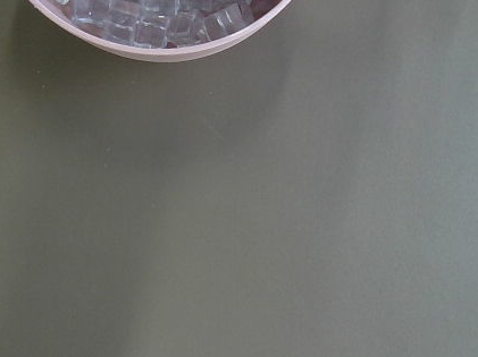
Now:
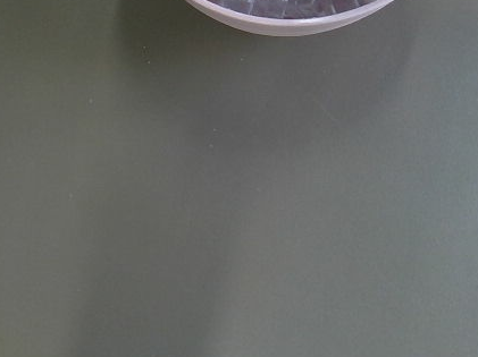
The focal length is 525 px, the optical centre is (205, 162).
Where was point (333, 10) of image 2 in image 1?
[208, 38]
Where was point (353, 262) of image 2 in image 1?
[242, 270]
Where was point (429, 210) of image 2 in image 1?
[309, 218]
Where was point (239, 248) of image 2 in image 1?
[134, 263]
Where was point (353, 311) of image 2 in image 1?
[243, 316]
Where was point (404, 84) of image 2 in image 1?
[283, 103]
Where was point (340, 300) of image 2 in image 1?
[231, 307]
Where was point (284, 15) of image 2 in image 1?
[166, 41]
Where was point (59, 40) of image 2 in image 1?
out of view
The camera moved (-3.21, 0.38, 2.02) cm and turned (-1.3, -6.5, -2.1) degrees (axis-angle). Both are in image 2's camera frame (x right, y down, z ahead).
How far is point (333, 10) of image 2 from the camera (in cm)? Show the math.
In image 1: (208, 38)
Lens distortion: small
With the camera's turn undone = (208, 38) rotated by (1.3, 6.5, 2.1) degrees = (273, 26)
Parallax in x = 273 - 333 = -60 px
Pixels from centre = 273 - 205 = 68 px
Depth = (focal length * move right - pixels from centre * move ahead) / parallax = (525 * (-3.21) - 68 * 2.02) / (-60) = (-1685.25 - 137.36) / (-60) = -1822.61 / (-60) = 30.4 cm
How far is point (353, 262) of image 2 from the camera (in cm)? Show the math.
In image 1: (242, 270)
Lens distortion: small
With the camera's turn undone = (242, 270) rotated by (1.3, 6.5, 2.1) degrees = (298, 261)
Parallax in x = 298 - 353 = -55 px
Pixels from centre = 298 - 205 = 93 px
Depth = (focal length * move right - pixels from centre * move ahead) / parallax = (525 * (-3.21) - 93 * 2.02) / (-55) = (-1685.25 - 187.86) / (-55) = -1873.11 / (-55) = 34.1 cm
